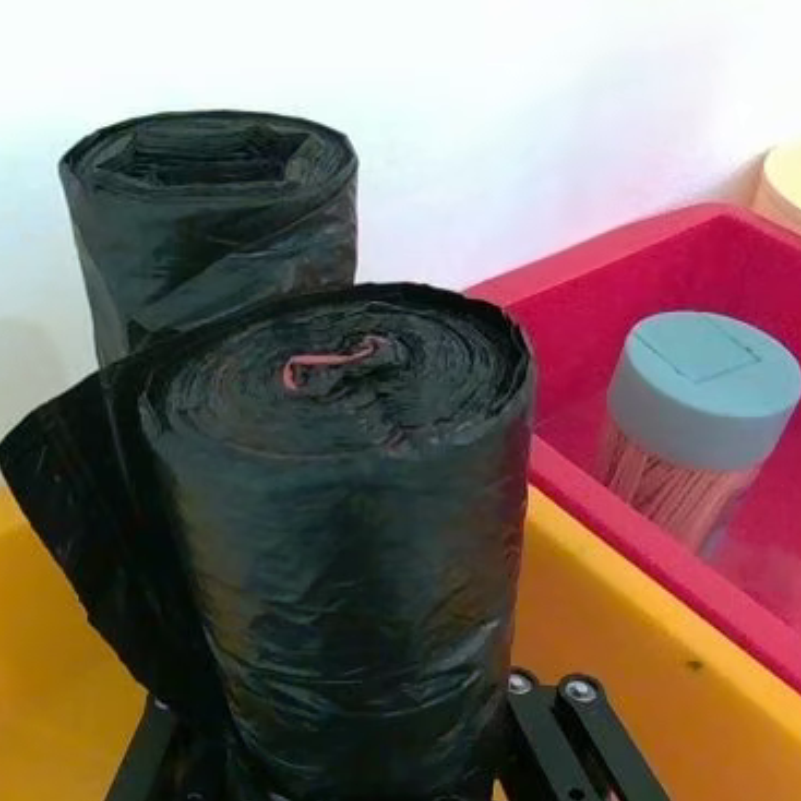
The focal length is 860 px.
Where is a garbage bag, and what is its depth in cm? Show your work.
Location: (206, 214)
Opposite edges: (78, 250), (353, 192)
Apparent span = √((353 - 78)² + (250 - 192)²) = 281 px
True span ≈ 4.4 cm
Distance = focal length · true span / apparent span = 860 · 4.4 / 281 = 13.5 cm
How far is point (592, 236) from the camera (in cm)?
31.8
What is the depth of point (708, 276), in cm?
34.3
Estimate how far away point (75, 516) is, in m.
0.116
